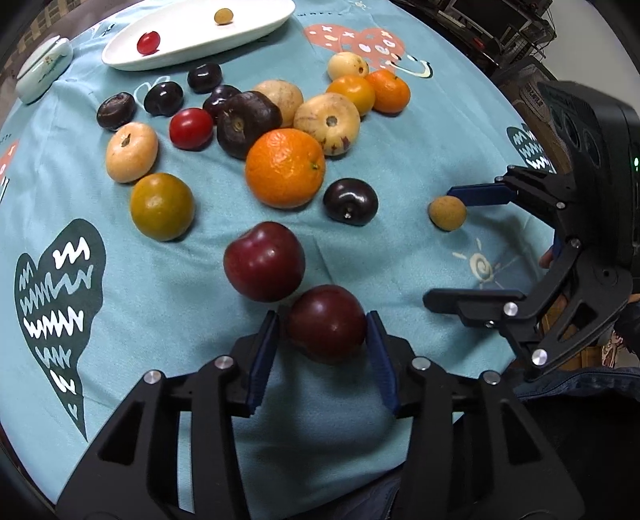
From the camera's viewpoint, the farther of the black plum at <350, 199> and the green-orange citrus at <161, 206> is the black plum.
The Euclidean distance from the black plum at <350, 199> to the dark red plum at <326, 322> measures 7.0 cm.
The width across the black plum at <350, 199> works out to 3.3 cm.
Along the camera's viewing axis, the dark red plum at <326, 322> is 10.5 cm out.
